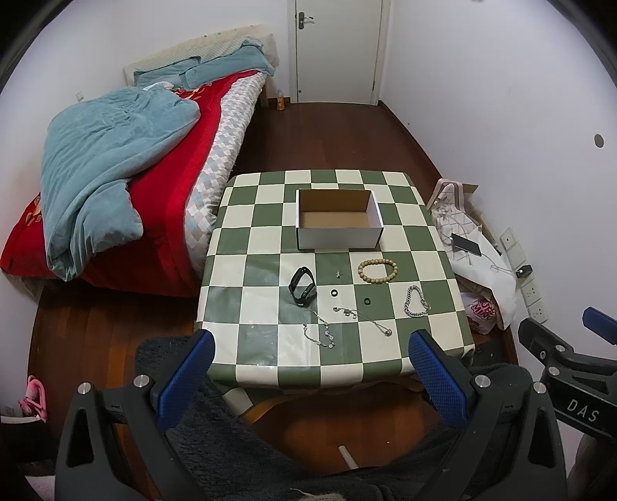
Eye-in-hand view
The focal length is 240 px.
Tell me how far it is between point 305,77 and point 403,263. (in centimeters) 224.0cm
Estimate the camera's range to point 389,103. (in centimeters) 183.8cm
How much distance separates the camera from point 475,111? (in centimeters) 80.1cm
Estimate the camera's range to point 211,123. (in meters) 0.807m
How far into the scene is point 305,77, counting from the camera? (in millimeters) 1803mm
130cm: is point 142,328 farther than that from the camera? no
